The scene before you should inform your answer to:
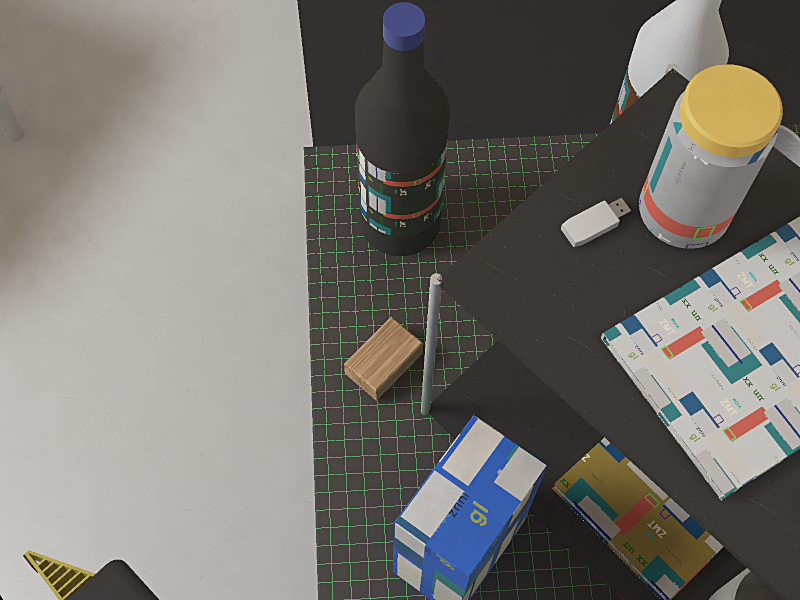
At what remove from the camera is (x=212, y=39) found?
77.44 inches

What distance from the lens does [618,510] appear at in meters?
0.984

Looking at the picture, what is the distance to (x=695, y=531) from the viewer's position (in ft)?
3.205

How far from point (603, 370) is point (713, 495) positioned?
0.104 m

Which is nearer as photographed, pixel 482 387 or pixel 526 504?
pixel 526 504

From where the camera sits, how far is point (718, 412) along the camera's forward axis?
29.50 inches

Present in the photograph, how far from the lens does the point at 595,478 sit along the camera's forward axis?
99.5cm

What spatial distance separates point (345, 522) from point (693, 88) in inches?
19.03

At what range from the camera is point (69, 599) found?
728 millimetres

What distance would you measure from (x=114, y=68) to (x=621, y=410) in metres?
1.403

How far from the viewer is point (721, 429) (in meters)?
0.745

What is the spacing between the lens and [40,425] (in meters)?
1.689

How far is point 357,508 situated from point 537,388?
0.189m

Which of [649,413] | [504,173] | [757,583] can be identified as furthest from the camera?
[504,173]

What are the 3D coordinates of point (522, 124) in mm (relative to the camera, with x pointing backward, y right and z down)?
(-1708, 176, -252)

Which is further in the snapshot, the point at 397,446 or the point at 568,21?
the point at 568,21

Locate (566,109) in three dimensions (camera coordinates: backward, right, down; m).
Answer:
(-1.679, 0.235, -0.269)
